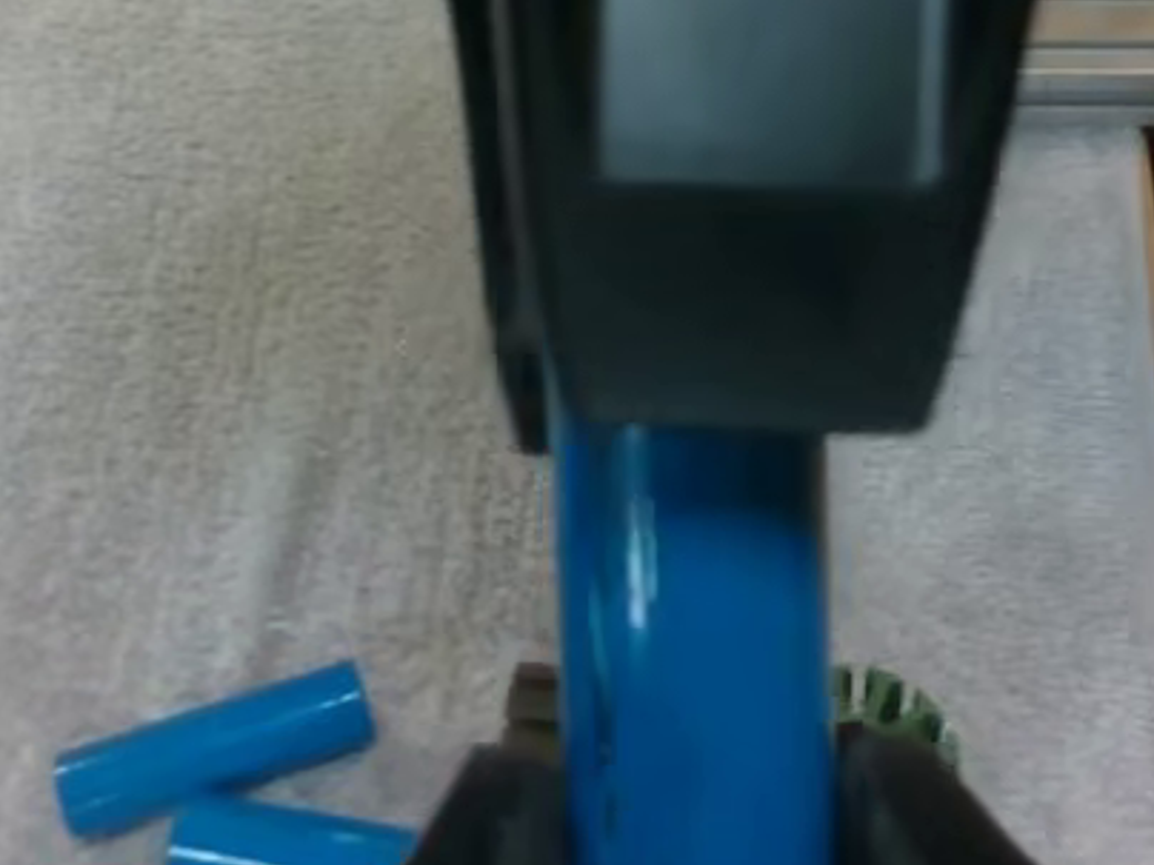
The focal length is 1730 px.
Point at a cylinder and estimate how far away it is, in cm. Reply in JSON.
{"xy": [692, 623], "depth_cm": 9.5}
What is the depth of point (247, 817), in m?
0.356
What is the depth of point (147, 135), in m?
0.494
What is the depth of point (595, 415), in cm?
9.6
